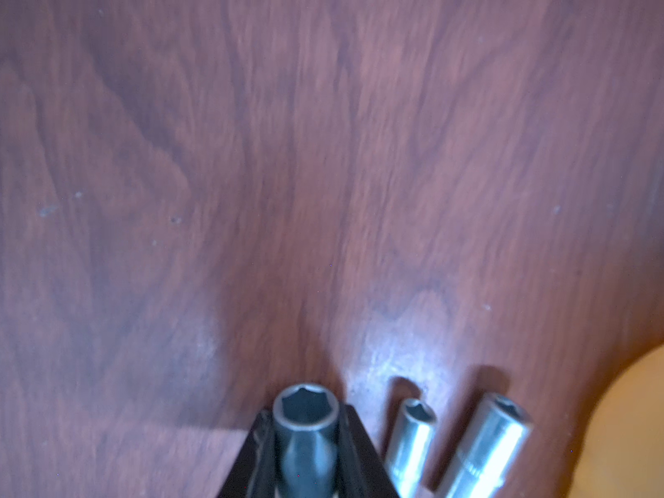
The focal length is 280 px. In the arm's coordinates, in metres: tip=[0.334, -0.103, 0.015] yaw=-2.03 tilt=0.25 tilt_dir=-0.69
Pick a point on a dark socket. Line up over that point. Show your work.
Dark socket: at (306, 452)
Going straight down, the gripper lands at: (310, 410)
Error right in the picture ≈ -0.003 m
Error up in the picture ≈ 0.003 m
Picture right, in the arm's axes = (cos(yaw), sin(yaw)) = (cos(-2.03), sin(-2.03)) = (-0.443, -0.896)
Picture up, in the arm's axes = (-sin(yaw), cos(yaw)) = (0.896, -0.443)
Move = error right * picture right + error up * picture up = -0.003 * (-0.443, -0.896) + 0.003 * (0.896, -0.443) = (0.004, 0.001) m
New position = tip + move = (0.334, -0.103) + (0.004, 0.001) = (0.338, -0.102) m
Length of the move = sqrt(0.004^2 + 0.001^2) = 0.004 m
Lined up already (within 0.02 m)? 0.004 < 0.02, so yes
